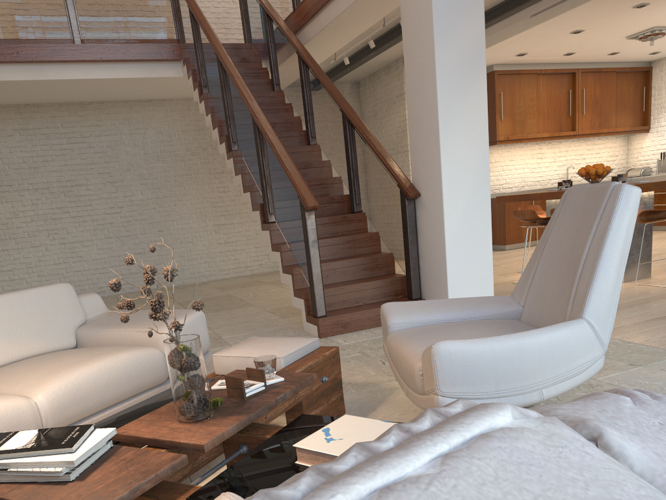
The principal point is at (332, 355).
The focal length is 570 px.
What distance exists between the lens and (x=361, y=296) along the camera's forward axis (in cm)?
492

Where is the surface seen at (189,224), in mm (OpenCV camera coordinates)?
(-2346, -2139, 9277)

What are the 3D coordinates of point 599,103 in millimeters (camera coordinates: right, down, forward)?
(4483, -4247, 9543)

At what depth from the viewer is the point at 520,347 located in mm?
1990

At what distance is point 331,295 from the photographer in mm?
4805

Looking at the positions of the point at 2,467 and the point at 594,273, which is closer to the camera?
the point at 2,467

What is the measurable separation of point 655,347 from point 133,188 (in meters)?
7.85

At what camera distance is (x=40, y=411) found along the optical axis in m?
2.41

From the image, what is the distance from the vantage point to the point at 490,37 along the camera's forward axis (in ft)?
24.6

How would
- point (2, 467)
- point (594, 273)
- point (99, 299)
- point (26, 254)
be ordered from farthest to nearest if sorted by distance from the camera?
point (26, 254) → point (99, 299) → point (594, 273) → point (2, 467)

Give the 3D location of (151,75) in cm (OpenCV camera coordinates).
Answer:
(-236, -365, 738)

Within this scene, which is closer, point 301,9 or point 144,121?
point 301,9

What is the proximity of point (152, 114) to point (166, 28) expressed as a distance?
1634 mm

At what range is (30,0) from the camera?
6705 millimetres

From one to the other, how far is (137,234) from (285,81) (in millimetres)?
3644

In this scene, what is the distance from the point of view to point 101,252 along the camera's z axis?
885 centimetres

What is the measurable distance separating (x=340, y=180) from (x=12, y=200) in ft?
17.4

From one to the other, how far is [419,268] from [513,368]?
118 inches

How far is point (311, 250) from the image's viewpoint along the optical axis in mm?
4452

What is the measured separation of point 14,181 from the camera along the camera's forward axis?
27.0 feet

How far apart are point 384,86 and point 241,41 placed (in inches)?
93.9

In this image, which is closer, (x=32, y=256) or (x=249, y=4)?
(x=249, y=4)

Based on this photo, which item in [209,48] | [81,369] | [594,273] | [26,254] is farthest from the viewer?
[26,254]
